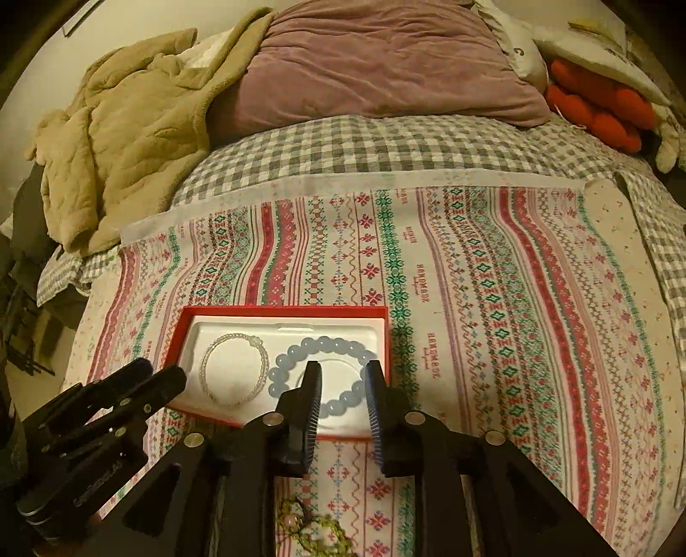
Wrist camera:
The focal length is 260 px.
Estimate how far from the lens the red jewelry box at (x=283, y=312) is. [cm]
about 19.8 centimetres
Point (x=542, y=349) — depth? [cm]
about 19.0 centimetres
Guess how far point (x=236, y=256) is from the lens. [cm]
about 32.0 centimetres
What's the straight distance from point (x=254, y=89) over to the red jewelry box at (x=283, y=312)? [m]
about 0.509 metres
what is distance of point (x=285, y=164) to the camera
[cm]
about 33.6 centimetres
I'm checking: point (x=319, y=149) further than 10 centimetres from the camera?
yes
